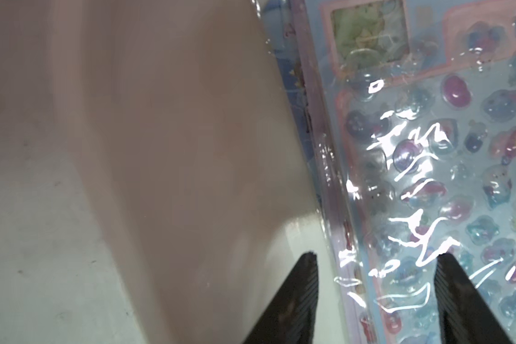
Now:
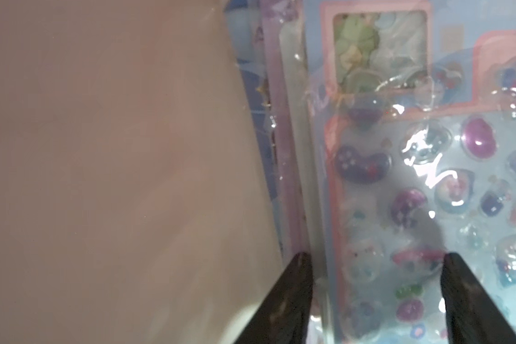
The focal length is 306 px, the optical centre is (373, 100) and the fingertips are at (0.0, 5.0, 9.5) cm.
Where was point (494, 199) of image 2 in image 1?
[475, 139]
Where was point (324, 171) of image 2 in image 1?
[338, 134]
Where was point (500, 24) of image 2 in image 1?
out of view
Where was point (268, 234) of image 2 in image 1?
[307, 187]
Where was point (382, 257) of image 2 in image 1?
[393, 197]
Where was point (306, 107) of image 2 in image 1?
[322, 85]
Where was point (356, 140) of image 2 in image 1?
[360, 107]
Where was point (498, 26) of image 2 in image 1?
[459, 1]
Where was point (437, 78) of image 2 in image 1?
[417, 48]
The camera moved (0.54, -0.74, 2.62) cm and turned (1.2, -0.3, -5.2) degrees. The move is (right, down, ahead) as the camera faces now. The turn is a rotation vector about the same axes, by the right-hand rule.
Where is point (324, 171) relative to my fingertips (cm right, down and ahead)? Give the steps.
Same point in image 1: (338, 134)
Lens distortion: small
Without the rotation = (338, 134) rotated by (-1.2, 0.3, 5.2) degrees = (336, 137)
Parallax in y = 137 - 171 = -34 px
Pixels from centre = 137 - 100 = 37 px
Depth = (focal length · move down - pixels from centre · move ahead) / parallax = (306 · (-0.74) - 37 · 2.62) / (-34) = (-226.44 - 96.94) / (-34) = -323.38 / (-34) = 9.5 cm
Right of the camera = (x - centre x) · depth / focal length = (324 - 373) · 9.5 / 306 = -1.5 cm
Down from the camera = (y - centre y) · depth / focal length = (171 - 100) · 9.5 / 306 = 2.2 cm
From the fingertips = (right, down, depth) - fingertips = (-1.5, 2.2, 9.5) - (0.0, 5.0, 9.5) = (-1.5, -2.8, 0.0) cm
Is that point where the fingertips would close? no
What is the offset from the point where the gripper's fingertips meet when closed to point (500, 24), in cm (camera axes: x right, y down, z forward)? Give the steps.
Same point in image 1: out of view, so can't triangulate
Estimated depth ≈ 9.3 cm
Right of the camera = (x - centre x) · depth / focal length = (500 - 373) · 9.3 / 306 = 3.9 cm
Down from the camera = (y - centre y) · depth / focal length = (24 - 100) · 9.3 / 306 = -2.3 cm
From the fingertips = (right, down, depth) - fingertips = (3.9, -2.3, 9.3) - (0.0, 5.0, 9.5) = (3.9, -7.3, -0.2) cm
Is that point where the fingertips would close? no
